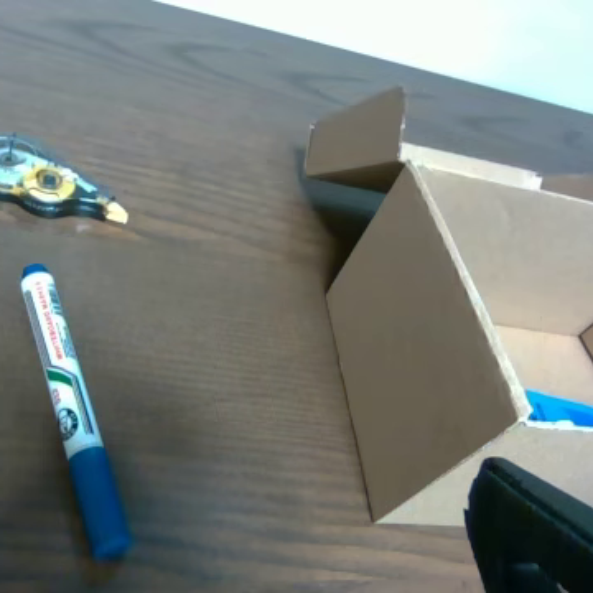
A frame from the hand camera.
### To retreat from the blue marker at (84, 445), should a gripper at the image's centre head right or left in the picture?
right

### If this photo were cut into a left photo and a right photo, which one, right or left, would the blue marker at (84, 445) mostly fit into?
left

